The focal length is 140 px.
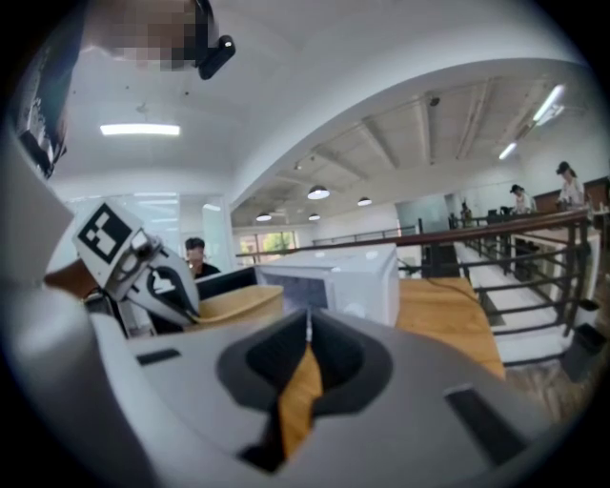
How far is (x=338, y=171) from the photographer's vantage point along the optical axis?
14.287 feet

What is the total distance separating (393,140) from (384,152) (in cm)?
43.9

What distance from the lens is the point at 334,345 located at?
0.255 feet

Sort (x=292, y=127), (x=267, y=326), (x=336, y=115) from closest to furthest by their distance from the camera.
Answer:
1. (x=267, y=326)
2. (x=336, y=115)
3. (x=292, y=127)

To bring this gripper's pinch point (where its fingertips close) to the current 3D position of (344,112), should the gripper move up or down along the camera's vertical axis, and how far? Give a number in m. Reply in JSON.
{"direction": "up", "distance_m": 1.185}

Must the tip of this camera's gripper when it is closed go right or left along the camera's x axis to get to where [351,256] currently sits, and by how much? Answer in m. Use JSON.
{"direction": "right", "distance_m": 0.120}

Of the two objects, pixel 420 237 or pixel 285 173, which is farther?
pixel 285 173

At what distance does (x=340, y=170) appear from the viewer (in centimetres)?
430.3

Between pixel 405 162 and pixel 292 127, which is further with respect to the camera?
pixel 405 162

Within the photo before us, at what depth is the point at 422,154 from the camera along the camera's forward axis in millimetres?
3441

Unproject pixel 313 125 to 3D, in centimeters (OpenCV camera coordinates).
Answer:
(5.2, -117.8, 122.6)

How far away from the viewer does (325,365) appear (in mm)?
83

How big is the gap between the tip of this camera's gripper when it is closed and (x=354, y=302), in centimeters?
17.5

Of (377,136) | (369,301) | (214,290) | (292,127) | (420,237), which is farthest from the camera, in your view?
(377,136)

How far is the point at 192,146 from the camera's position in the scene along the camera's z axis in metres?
2.199

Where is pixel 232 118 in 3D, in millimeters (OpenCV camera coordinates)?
(-1375, -2233, 1958)

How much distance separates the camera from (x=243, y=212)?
5.237 meters

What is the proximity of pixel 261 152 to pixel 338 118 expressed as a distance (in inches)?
52.16

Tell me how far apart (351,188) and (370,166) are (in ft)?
3.865

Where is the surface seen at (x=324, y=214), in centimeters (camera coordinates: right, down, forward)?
(65.6, -106.1, 561.9)

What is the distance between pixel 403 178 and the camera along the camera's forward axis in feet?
13.813

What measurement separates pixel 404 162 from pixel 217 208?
18.834 ft

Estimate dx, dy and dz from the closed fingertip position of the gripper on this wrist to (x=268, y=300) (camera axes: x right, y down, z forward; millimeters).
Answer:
(-59, 45, 118)

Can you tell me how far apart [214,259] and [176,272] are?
337.8 cm

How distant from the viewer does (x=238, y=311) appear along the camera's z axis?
0.582ft

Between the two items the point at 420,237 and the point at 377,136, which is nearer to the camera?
the point at 420,237

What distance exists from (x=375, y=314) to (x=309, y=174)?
4815 millimetres
